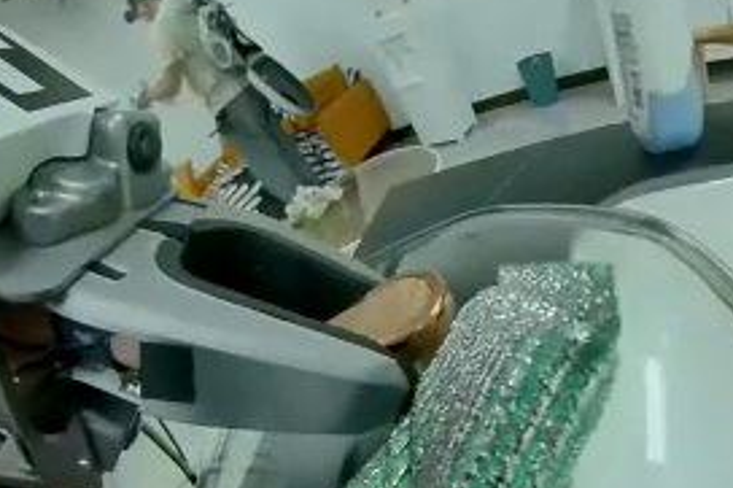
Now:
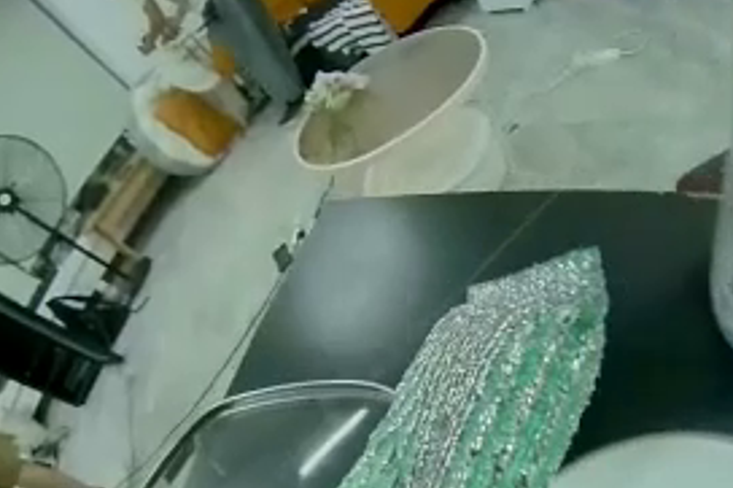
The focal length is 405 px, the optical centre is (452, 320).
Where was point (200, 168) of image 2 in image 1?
hidden
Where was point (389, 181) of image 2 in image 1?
hidden
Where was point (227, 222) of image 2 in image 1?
hidden
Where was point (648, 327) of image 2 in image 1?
[611, 163]
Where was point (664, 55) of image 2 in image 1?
hidden
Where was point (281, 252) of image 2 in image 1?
hidden
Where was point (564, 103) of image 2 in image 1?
hidden
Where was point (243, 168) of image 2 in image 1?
hidden
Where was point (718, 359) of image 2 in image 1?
[648, 162]
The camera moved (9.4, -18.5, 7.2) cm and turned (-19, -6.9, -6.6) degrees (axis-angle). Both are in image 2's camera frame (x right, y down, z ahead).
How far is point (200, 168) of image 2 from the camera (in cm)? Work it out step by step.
Same point in image 1: hidden, so can't triangulate
Estimated depth ≈ 259.5 cm
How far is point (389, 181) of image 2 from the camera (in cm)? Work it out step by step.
Same point in image 1: hidden, so can't triangulate
Estimated depth ≈ 120.7 cm
